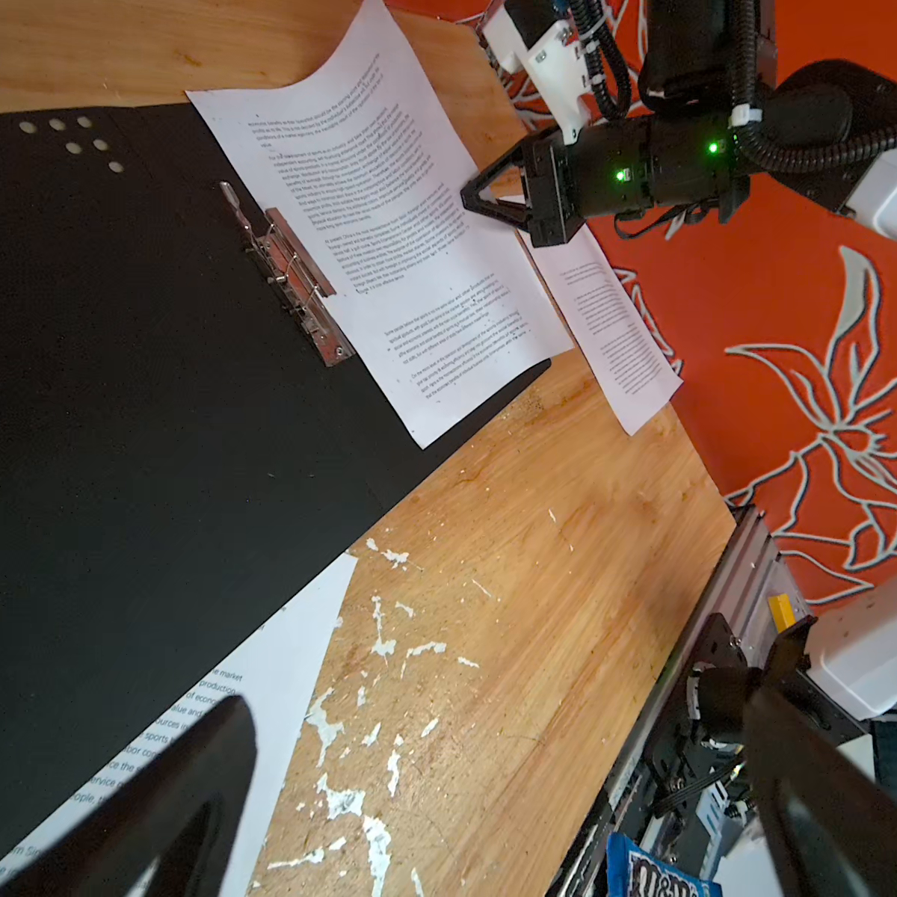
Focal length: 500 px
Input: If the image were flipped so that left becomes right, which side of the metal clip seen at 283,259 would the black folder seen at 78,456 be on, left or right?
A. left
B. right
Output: B. right
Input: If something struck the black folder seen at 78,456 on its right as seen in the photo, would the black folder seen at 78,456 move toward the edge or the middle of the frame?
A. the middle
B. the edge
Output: B. the edge
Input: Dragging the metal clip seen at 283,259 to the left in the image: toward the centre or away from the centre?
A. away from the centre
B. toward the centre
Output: A. away from the centre
